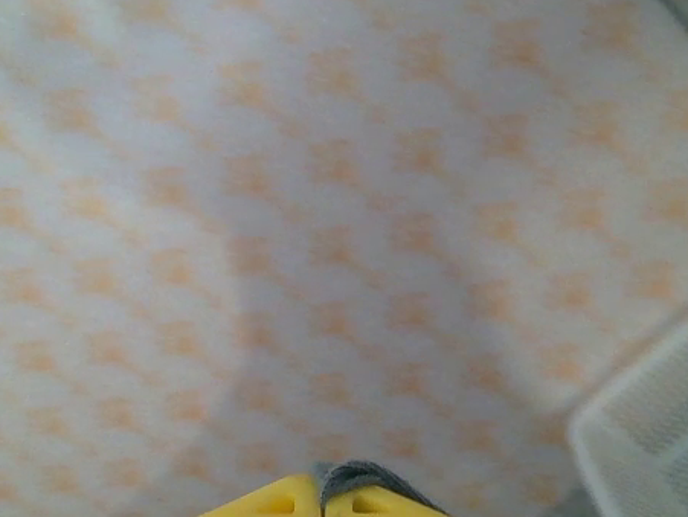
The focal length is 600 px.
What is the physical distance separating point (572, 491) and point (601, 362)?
0.624ft

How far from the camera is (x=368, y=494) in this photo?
8.2cm

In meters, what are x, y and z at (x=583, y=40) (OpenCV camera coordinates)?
(0.239, -0.218, 0.608)

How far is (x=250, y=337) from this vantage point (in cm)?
71.8

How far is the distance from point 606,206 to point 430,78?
0.24 metres

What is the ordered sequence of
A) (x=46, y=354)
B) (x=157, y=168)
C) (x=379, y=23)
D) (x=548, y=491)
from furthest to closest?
(x=548, y=491) > (x=46, y=354) > (x=157, y=168) > (x=379, y=23)

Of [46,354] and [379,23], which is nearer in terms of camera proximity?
[379,23]

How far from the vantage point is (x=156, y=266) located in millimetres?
689

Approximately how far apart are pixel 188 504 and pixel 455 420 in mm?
382

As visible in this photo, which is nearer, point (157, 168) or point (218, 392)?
point (157, 168)

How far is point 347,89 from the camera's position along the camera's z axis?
0.62 metres

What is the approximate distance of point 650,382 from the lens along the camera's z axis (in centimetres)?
68.4

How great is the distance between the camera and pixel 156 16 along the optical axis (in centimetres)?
60.2

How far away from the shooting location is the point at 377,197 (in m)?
0.66

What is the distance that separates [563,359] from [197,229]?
0.46 meters

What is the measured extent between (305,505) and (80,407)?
0.77m

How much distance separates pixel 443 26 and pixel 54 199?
0.46 meters

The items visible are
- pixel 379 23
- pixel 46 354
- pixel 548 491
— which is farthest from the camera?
pixel 548 491

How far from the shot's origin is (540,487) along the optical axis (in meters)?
0.78

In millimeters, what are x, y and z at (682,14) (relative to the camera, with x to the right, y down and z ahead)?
(327, -235, 590)

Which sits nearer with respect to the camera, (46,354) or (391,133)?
(391,133)

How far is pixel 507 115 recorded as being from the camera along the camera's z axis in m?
0.63

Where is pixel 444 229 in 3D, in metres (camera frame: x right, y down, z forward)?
(0.112, -0.032, 0.673)
